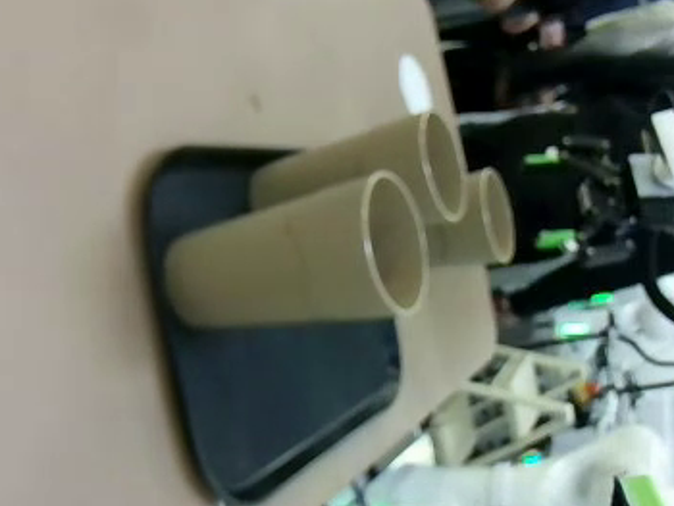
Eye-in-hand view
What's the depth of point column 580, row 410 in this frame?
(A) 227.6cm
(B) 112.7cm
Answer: A
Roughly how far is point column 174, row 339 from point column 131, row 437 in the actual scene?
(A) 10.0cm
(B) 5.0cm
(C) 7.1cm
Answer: C
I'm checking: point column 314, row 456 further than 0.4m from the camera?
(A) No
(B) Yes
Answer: B
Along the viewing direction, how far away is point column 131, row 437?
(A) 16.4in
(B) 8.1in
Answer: A
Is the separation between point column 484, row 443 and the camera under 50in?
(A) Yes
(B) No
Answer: B
